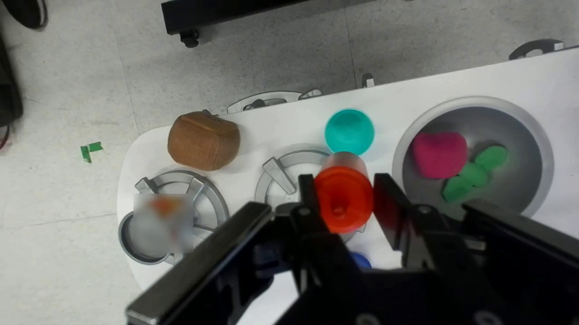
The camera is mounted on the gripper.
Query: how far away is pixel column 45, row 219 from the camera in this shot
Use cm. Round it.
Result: About 104 cm from the camera.
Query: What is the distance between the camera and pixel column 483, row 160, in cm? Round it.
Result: Approximately 41 cm.
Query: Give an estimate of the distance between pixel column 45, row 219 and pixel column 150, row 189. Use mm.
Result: approx 862 mm
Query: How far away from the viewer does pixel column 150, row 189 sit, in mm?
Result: Maybe 424 mm.
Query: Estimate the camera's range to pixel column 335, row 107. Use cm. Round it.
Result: It's 39 cm away.
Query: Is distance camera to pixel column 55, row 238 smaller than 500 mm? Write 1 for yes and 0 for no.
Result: 0
